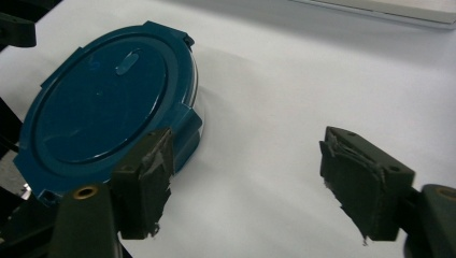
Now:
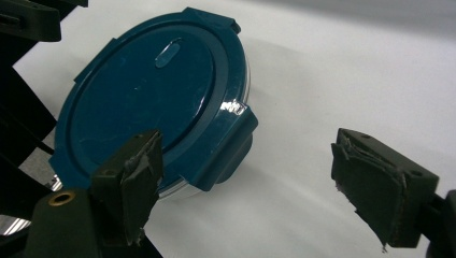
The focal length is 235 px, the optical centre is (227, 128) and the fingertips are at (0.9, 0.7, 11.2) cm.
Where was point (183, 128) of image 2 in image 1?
[137, 128]
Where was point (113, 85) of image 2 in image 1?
[77, 90]
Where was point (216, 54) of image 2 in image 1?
[169, 63]
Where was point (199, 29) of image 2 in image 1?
[156, 41]
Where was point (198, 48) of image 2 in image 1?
[154, 58]
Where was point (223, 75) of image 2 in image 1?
[173, 82]
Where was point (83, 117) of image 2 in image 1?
[46, 118]
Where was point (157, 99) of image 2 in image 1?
[116, 103]
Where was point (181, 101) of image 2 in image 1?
[136, 104]
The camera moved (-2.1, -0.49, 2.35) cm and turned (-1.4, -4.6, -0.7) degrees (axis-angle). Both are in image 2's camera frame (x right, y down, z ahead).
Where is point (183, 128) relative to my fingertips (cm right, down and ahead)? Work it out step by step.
In image 1: (137, 128)
Lens distortion: small
Corrected for the turn = (137, 128) rotated by (1.4, 4.6, 0.7) degrees = (158, 121)
Parallax in x = 158 - 183 = -25 px
Pixels from centre = 158 - 227 = -69 px
Depth = (focal length · move right - pixels from centre · move ahead) / parallax = (235 · (-2.1) - (-69) · 2.35) / (-25) = (-493.5 - (-162.15)) / (-25) = -331.35 / (-25) = 13.3 cm
Right of the camera = (x - centre x) · depth / focal length = (183 - 227) · 13.3 / 235 = -2.5 cm
Down from the camera = (y - centre y) · depth / focal length = (128 - 128) · 13.3 / 235 = 0.0 cm
Offset = (right, down, depth) - fingertips = (-2.5, 0.0, 13.3) - (0.9, 0.7, 11.2) = (-3.4, -0.7, 2.1) cm
Would closing now pinch that exact spot? no
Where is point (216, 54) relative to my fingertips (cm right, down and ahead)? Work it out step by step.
In image 1: (169, 63)
Lens distortion: small
Corrected for the turn = (169, 63) rotated by (1.4, 4.6, 0.7) degrees = (189, 57)
Parallax in x = 189 - 216 = -27 px
Pixels from centre = 189 - 227 = -38 px
Depth = (focal length · move right - pixels from centre · move ahead) / parallax = (235 · (-2.1) - (-38) · 2.35) / (-27) = (-493.5 - (-89.3)) / (-27) = -404.2 / (-27) = 15.0 cm
Right of the camera = (x - centre x) · depth / focal length = (216 - 227) · 15.0 / 235 = -0.7 cm
Down from the camera = (y - centre y) · depth / focal length = (54 - 128) · 15.0 / 235 = -4.7 cm
Offset = (right, down, depth) - fingertips = (-0.7, -4.7, 15.0) - (0.9, 0.7, 11.2) = (-1.6, -5.4, 3.8) cm
Would closing now pinch that exact spot? no
